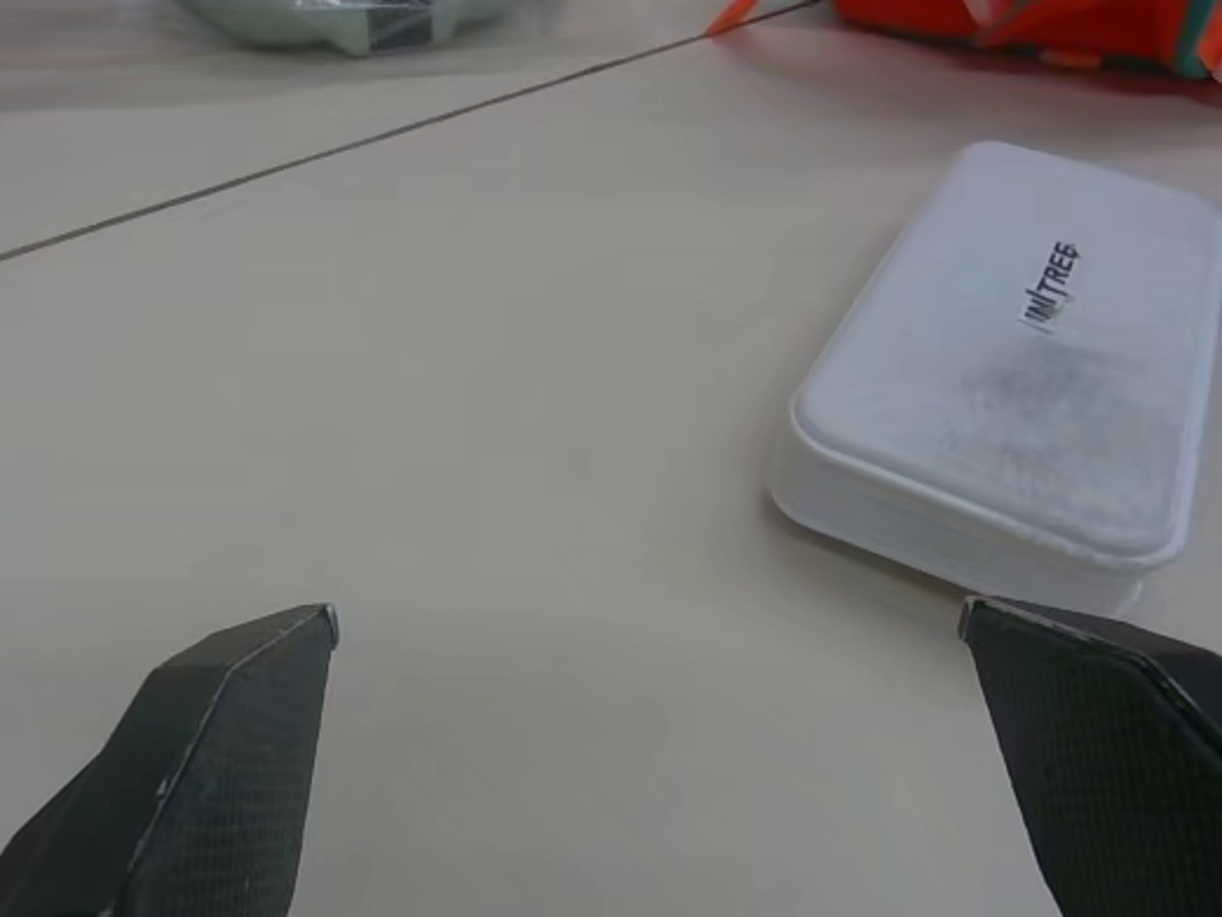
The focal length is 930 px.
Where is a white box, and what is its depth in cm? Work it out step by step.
Pixel: (993, 428)
Edge pixels: (842, 324), (1201, 425)
Apparent size = √((1201 - 842)² + (425 - 324)²) = 373 px
Actual size ≈ 7.8 cm
Depth = focal length × actual size / apparent size = 930 × 7.8 / 373 = 19.4 cm
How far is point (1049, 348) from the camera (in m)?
0.208
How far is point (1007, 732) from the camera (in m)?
0.093
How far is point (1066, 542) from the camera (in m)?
0.174
